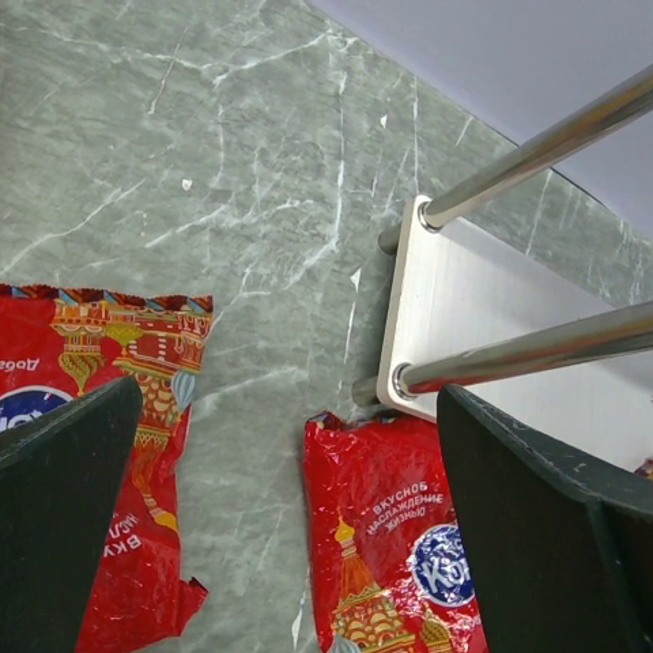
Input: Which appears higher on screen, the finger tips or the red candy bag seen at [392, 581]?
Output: the finger tips
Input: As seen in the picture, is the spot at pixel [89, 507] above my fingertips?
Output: no
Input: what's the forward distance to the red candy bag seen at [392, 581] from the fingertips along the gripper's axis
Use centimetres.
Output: 3.2
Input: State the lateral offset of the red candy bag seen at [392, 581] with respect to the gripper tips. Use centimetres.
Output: right: 7.3
